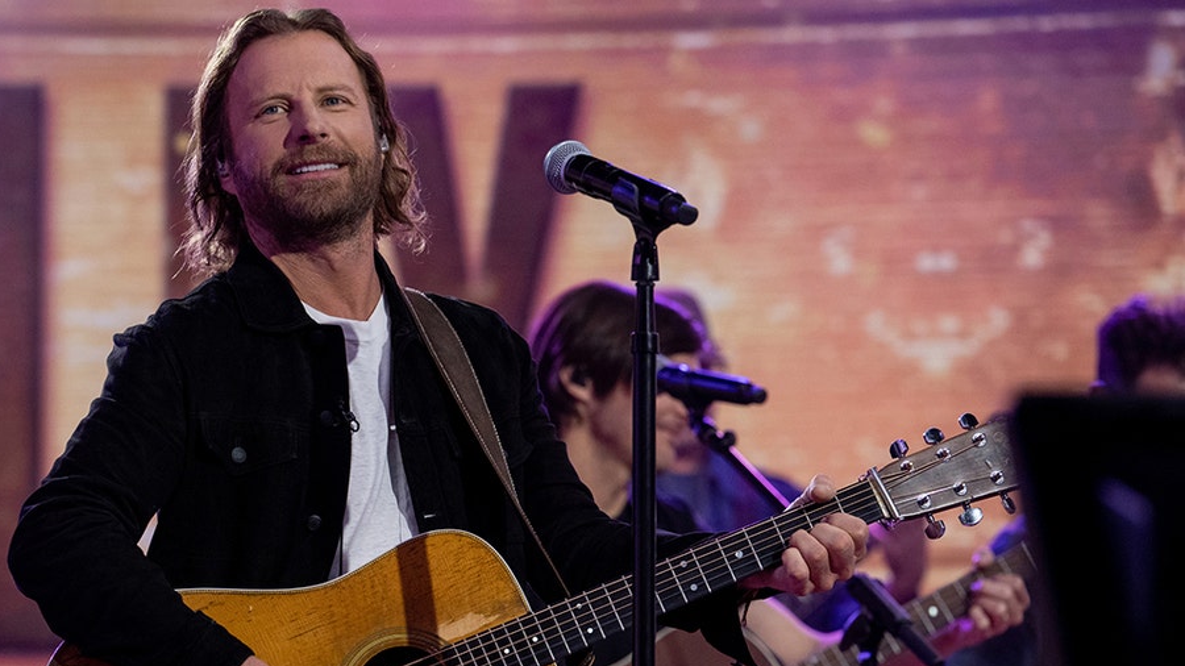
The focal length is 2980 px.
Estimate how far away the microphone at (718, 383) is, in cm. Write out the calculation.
Edge pixels: (656, 375), (766, 401)
Actual span across the view ~ 26.3 cm
Apparent span = sqrt((766 - 656)**2 + (401 - 375)**2) = 113 px
Depth = focal length * actual span / apparent span = 2980 * 26.3 / 113 = 693.6 cm
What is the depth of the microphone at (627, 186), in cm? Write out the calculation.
Edge pixels: (546, 153), (690, 225)
Actual span across the view ~ 24.9 cm
Apparent span = sqrt((690 - 546)**2 + (225 - 153)**2) = 161 px
Depth = focal length * actual span / apparent span = 2980 * 24.9 / 161 = 460.9 cm
